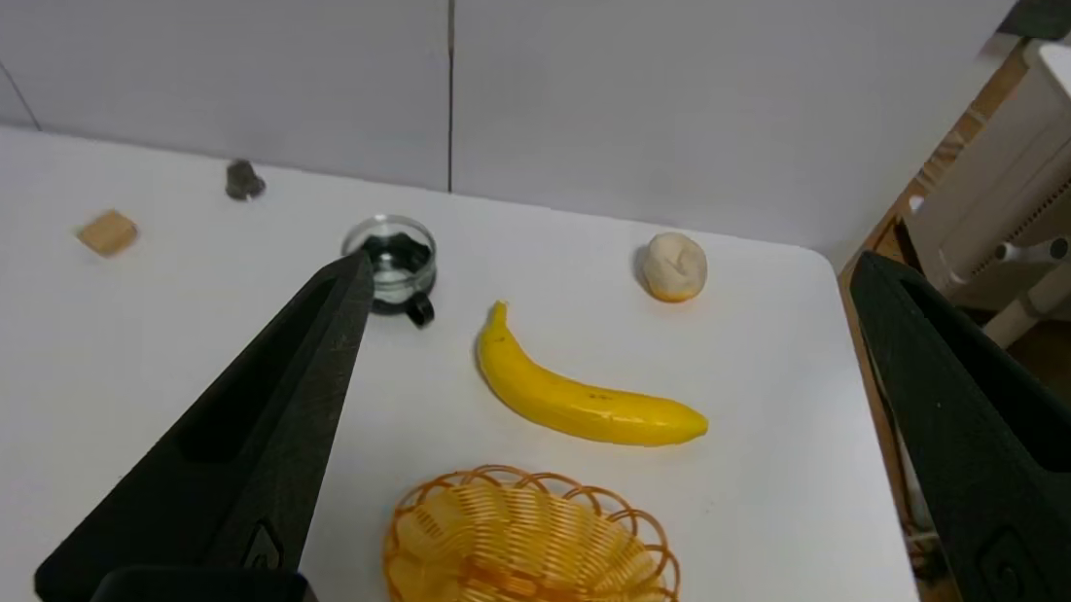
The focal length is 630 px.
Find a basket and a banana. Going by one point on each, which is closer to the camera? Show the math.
Basket: at (531, 567), depth ≈ 39.4 cm
Banana: at (581, 396), depth ≈ 46.7 cm
Compare the depths: 39.4 < 46.7
Closer: basket
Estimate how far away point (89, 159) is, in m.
0.583
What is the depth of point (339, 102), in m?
0.548
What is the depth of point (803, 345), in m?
0.568
